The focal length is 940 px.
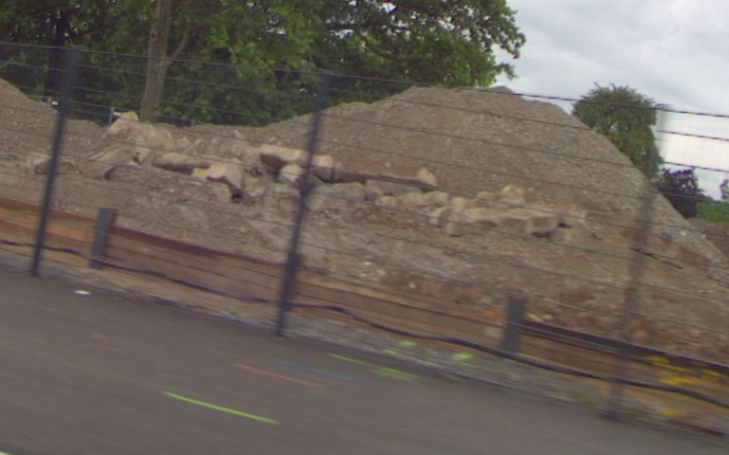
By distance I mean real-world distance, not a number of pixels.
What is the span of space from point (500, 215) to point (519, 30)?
26.0 meters

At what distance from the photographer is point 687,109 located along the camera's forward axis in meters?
6.56

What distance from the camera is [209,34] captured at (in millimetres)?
39447

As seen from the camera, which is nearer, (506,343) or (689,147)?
(689,147)

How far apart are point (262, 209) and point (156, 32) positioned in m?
15.9

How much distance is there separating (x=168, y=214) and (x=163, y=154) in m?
4.05

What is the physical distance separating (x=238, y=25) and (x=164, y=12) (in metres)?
3.89

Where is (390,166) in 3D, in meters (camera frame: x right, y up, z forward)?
(0.59, 1.46, 23.48)

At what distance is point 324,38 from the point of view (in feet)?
132

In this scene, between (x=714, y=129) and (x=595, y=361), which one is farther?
(x=595, y=361)

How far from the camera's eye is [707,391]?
948 centimetres

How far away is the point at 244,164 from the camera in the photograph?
76.8ft

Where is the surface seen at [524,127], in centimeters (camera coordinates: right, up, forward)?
(446, 278, 2737)

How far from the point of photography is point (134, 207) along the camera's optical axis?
22.3m

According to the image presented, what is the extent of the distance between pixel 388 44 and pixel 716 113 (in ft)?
153

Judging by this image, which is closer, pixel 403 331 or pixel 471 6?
pixel 403 331

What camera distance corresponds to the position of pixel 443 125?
26010mm

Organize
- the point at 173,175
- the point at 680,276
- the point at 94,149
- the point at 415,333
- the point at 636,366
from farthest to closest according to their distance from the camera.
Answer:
the point at 94,149 > the point at 173,175 > the point at 680,276 > the point at 415,333 > the point at 636,366

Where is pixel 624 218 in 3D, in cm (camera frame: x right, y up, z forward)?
(560, 25, 2165)

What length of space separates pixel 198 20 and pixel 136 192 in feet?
43.2

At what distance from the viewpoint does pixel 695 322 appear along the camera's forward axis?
1852cm

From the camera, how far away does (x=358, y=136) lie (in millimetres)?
25905

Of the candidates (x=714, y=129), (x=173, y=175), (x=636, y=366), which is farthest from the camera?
(x=173, y=175)
